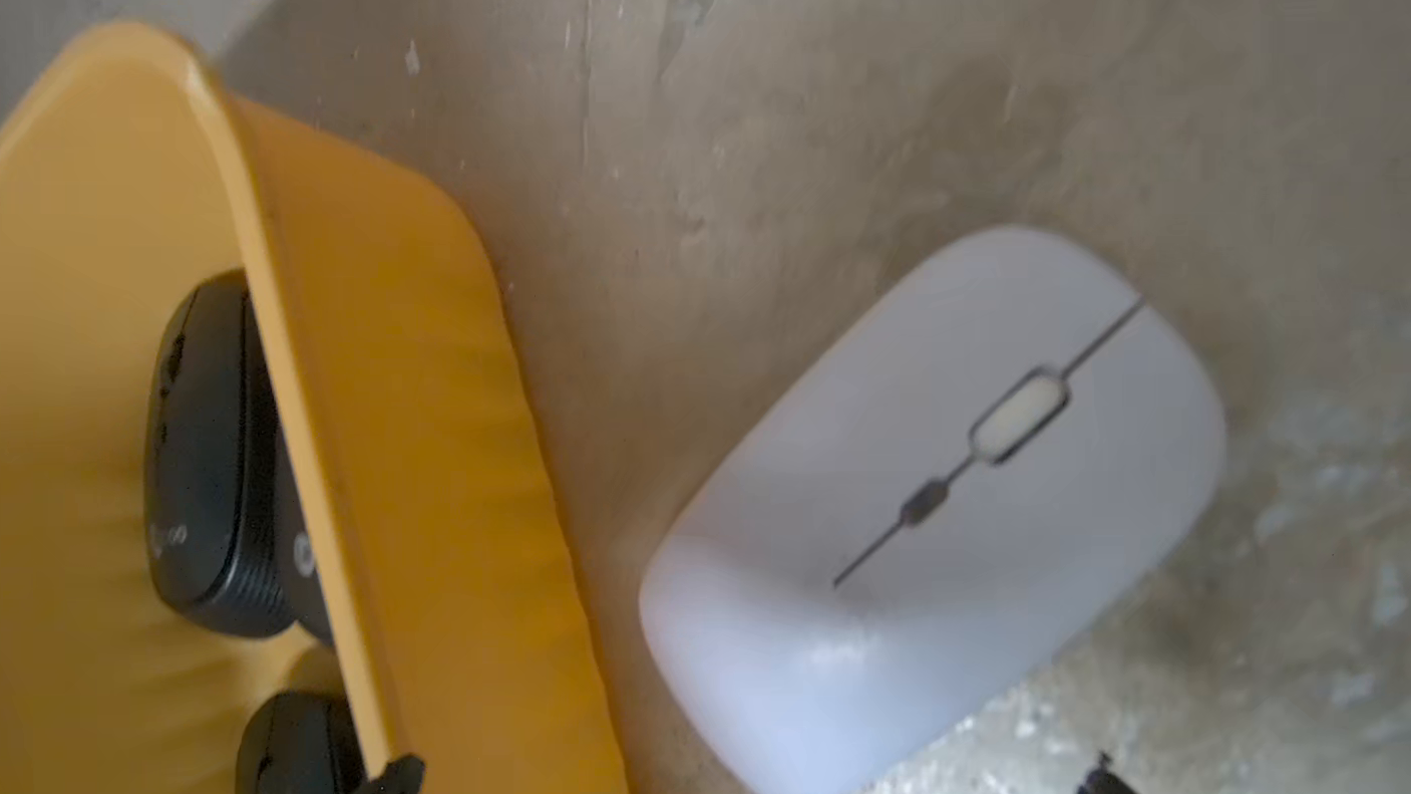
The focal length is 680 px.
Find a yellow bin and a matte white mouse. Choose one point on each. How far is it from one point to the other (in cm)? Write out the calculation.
Yellow bin: pixel (140, 182), depth ≈ 16.0 cm
Matte white mouse: pixel (983, 466), depth ≈ 10.3 cm
Offset in the image plane ≈ 18.8 cm
Depth offset = 16.0 - 10.3 = 5.7 cm
Distance = sqrt(offset in the image plane^2 + depth offset^2) = sqrt(18.8^2 + 5.7^2) = 19.6 cm
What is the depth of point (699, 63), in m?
0.144
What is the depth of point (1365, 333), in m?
0.100
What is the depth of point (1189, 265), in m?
0.109
